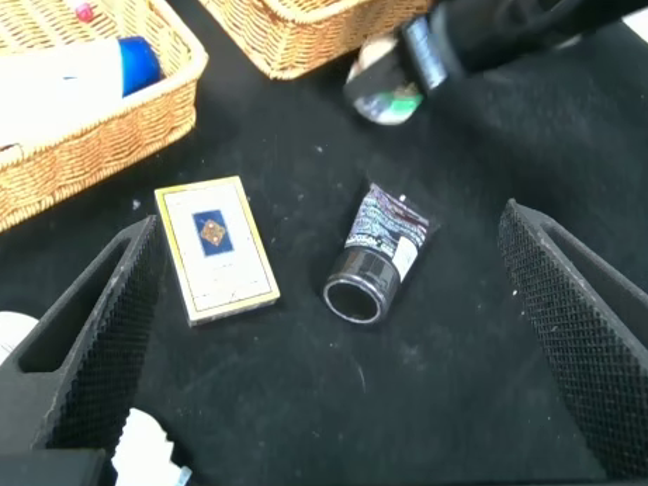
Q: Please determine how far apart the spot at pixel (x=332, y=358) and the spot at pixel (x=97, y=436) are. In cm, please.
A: 24.5 cm.
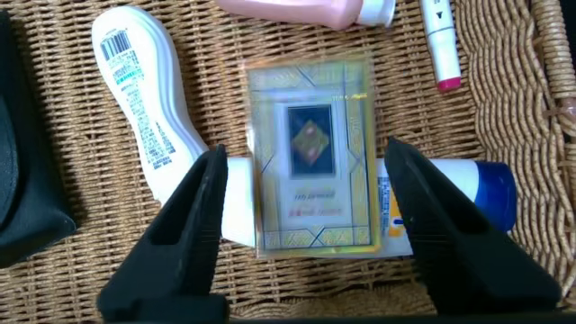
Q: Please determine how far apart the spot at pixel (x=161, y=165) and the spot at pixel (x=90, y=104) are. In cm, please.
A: 9.1 cm.
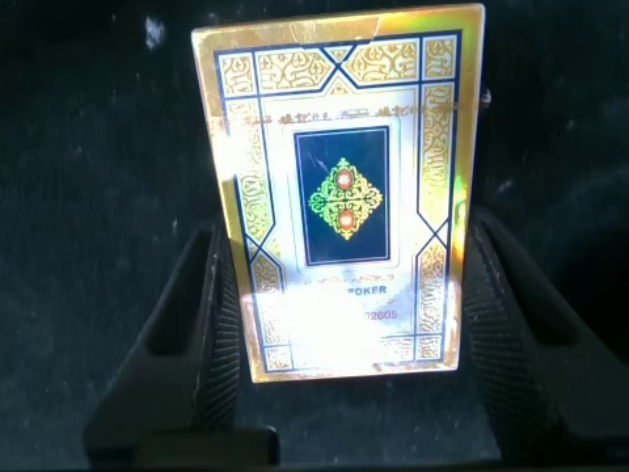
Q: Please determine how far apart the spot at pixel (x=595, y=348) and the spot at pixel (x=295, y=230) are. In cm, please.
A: 6.9 cm.
